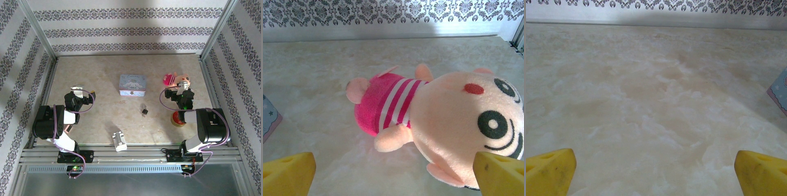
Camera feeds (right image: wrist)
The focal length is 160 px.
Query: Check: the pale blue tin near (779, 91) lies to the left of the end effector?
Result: No
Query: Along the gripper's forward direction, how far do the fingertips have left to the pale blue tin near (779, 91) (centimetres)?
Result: Still 16 cm.
